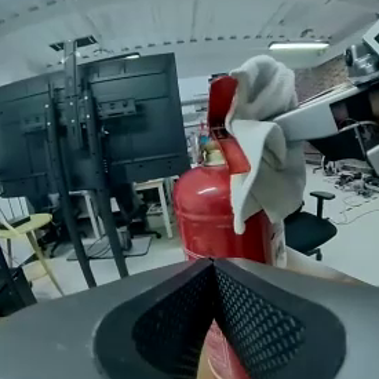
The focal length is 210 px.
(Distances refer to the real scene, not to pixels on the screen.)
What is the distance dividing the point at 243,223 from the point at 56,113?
3.701 feet

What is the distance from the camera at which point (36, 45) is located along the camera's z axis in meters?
2.277

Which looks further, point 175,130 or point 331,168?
point 331,168

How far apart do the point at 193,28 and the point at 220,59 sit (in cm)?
90.7

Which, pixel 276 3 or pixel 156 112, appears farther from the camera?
pixel 276 3

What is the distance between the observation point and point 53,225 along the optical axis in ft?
9.941

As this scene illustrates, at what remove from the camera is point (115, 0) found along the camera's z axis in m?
1.628

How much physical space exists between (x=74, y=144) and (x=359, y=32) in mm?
4750

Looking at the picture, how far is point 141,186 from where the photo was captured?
2.490 m

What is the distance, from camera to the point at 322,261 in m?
1.607

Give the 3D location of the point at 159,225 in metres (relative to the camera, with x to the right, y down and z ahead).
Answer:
(-0.429, 0.510, 2.982)

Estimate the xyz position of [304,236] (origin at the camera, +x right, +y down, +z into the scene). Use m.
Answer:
(0.731, 0.328, 1.245)

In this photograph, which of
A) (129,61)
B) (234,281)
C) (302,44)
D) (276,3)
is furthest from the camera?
(302,44)

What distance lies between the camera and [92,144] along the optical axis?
3.099 feet

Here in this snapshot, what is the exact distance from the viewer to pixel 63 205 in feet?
3.292

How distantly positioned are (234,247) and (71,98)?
43.52 inches

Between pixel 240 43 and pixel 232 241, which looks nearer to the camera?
pixel 232 241

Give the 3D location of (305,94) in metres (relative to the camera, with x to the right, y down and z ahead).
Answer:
(2.887, -2.306, 4.318)

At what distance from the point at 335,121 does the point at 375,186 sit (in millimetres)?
3571

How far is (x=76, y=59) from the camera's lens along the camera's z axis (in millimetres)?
898

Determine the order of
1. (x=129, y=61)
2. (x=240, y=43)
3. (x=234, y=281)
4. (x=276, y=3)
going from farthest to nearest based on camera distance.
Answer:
(x=240, y=43) > (x=276, y=3) > (x=129, y=61) > (x=234, y=281)

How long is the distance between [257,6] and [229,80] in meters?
3.308

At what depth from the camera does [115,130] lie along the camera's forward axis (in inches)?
41.88
